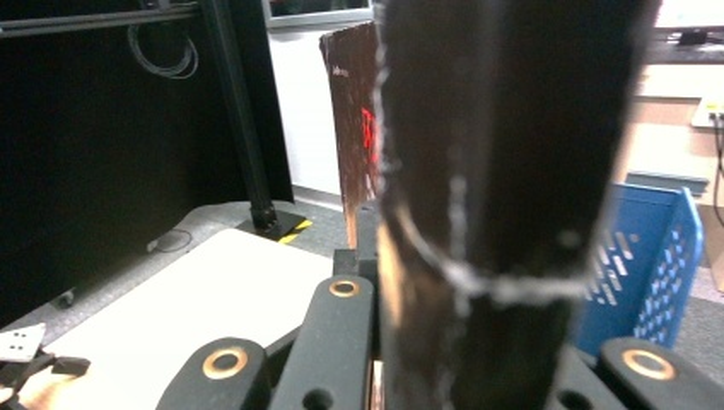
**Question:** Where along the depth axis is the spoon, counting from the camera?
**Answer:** Spoon not found

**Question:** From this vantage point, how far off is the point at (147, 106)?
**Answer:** 1.51 meters

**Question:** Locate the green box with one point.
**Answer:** Not visible

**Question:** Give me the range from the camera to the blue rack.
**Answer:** 0.33 meters

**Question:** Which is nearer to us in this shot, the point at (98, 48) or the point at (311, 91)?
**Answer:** The point at (98, 48)

